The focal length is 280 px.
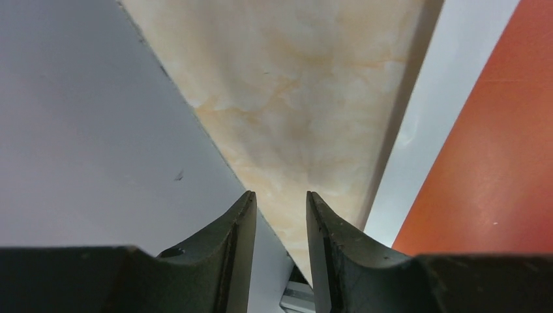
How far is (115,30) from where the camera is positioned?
0.138m

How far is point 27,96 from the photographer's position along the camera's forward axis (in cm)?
14.1

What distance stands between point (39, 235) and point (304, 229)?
0.152 metres

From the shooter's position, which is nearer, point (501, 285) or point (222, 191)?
point (501, 285)

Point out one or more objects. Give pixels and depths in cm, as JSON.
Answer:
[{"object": "grey side wall", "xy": [85, 117], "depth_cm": 16.1}]

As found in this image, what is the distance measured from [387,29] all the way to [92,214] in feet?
0.602

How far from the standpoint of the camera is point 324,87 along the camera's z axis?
0.113 m

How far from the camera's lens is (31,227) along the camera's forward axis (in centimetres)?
14.4

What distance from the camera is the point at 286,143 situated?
143mm

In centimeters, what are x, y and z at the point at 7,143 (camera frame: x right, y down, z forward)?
(-13.3, -0.6, 13.6)

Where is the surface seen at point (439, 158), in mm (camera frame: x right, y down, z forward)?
(66, 1, 116)

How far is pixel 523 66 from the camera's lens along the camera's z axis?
82mm

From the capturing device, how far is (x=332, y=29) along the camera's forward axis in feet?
0.313

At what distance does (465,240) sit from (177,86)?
16.5 centimetres

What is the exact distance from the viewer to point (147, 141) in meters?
0.186

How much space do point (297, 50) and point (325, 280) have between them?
7.9cm

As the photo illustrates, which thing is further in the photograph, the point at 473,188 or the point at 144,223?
the point at 144,223

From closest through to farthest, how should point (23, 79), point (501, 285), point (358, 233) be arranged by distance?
point (501, 285) → point (358, 233) → point (23, 79)
